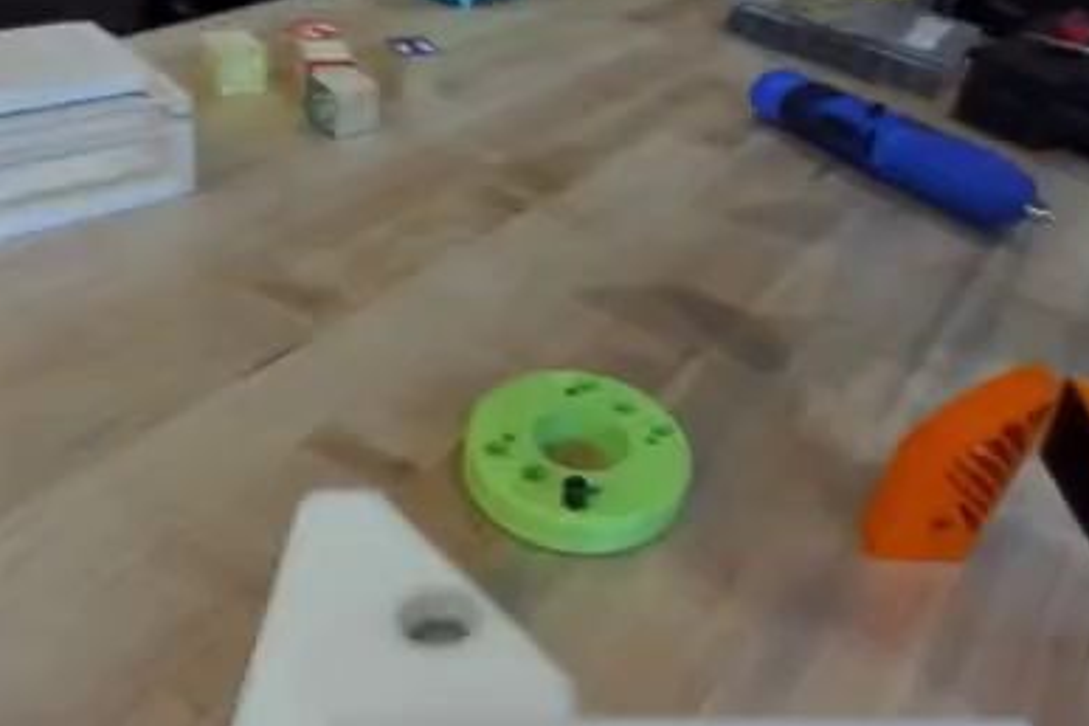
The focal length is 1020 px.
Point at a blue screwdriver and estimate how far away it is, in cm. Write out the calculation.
Pixel: (930, 161)
Edges: (757, 79), (1046, 218)
Size in the image = √((1046 - 757)² + (218 - 79)²) = 321 px
True size ≈ 21.2 cm
Depth = focal length × true size / size in the image = 1020 × 21.2 / 321 = 67.4 cm
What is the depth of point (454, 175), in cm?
59.1
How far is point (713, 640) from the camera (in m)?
0.35
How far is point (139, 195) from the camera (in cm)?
50.8
